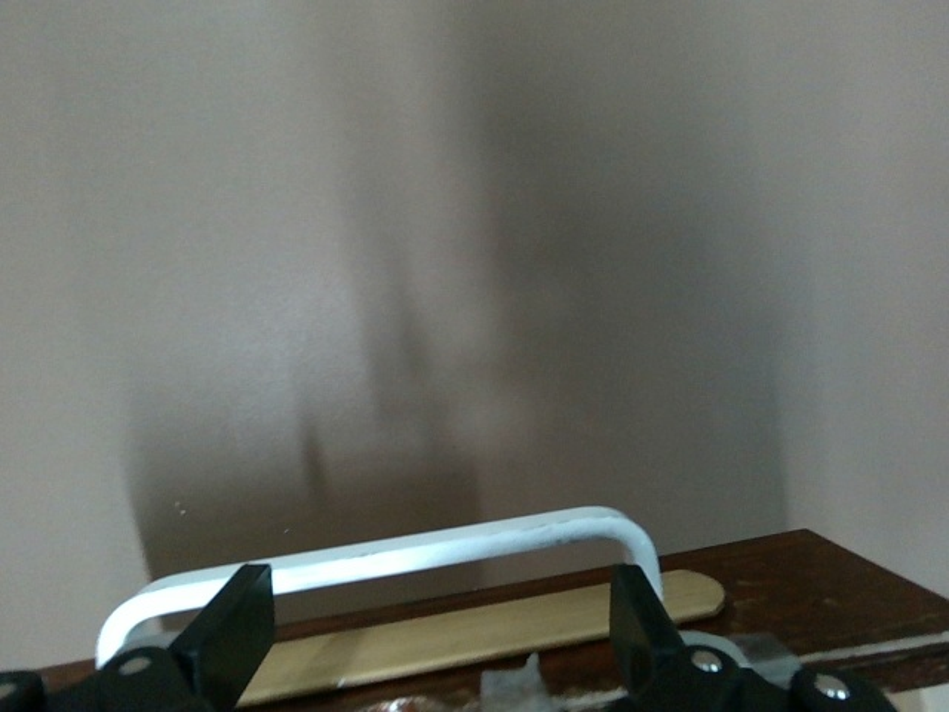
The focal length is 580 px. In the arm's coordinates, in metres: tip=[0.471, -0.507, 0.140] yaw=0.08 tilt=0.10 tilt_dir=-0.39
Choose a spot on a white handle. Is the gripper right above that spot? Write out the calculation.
White handle: pixel (417, 552)
Where the gripper would land: (442, 560)
Offset right in the image: about -0.008 m
Offset up in the image: about 0.004 m
Image right, in the arm's axes = (cos(yaw), sin(yaw)) = (cos(0.08), sin(0.08)) = (0.997, 0.080)
Image up, in the arm's axes = (-sin(yaw), cos(yaw)) = (-0.080, 0.997)
Move = offset right * image right + offset up * image up = -0.008 * (0.997, 0.080) + 0.004 * (-0.080, 0.997) = (-0.008, 0.003) m
Goal = tip + move = (0.471, -0.507) + (-0.008, 0.003) = (0.463, -0.504) m
Length of the move = sqrt((-0.008)^2 + 0.003^2) = 0.009 m
Lined up (within 0.02 m)? 0.009 < 0.02, so yes
